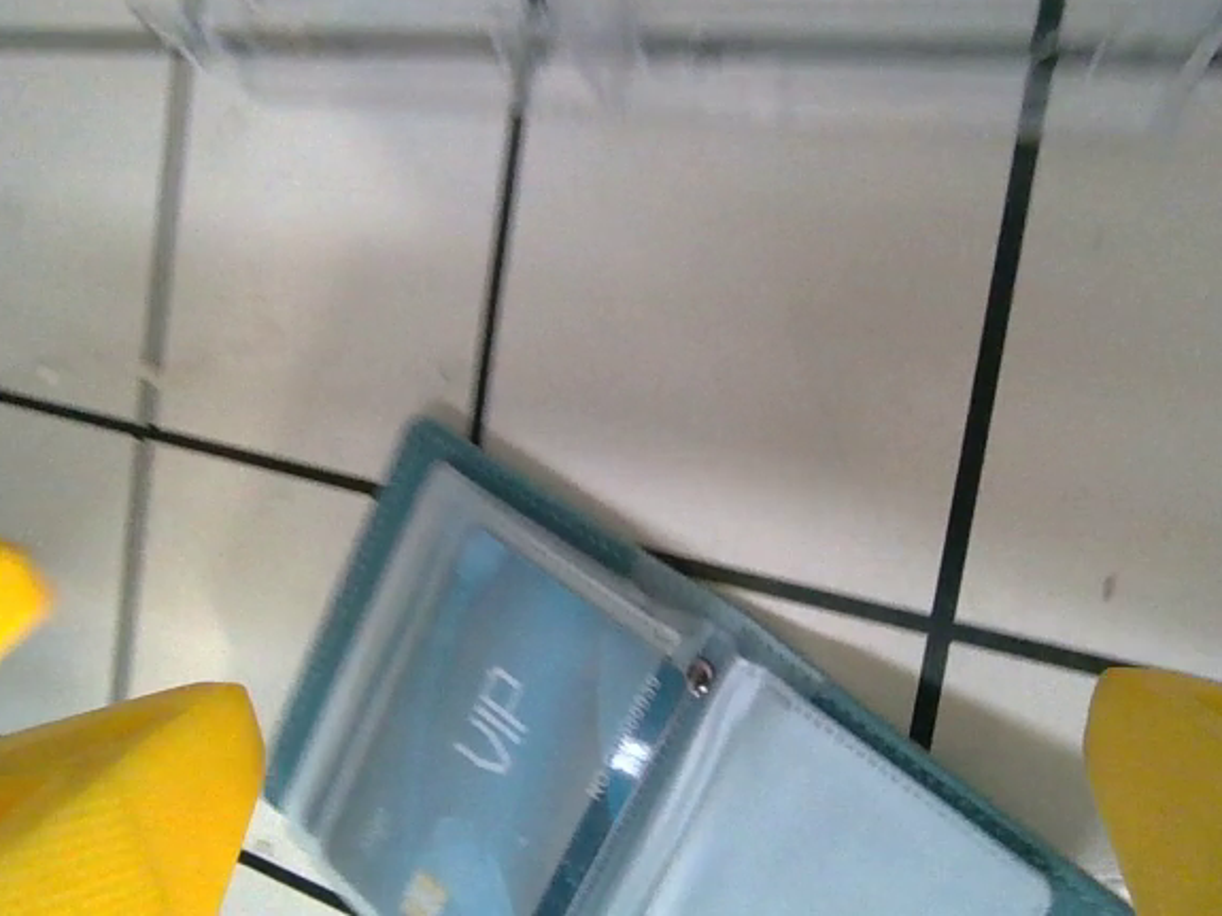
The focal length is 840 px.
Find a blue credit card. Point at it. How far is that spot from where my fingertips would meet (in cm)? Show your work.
Where the fingertips would meet: at (666, 724), depth ≈ 9.3 cm
Blue credit card: at (523, 708), depth ≈ 16.5 cm
Forward = object depth − fingertip depth = 16.5 − 9.3 = 7.2 cm
Right of the fingertips ≈ -2.6 cm
Down from the fingertips ≈ 2.3 cm
Straight-line distance = √(forward² + right² + down²) = √(7.2² + (-2.6)² + 2.3²) = 8.0 cm
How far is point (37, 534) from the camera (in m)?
0.23
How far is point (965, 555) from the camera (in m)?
0.15
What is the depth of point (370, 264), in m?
0.19
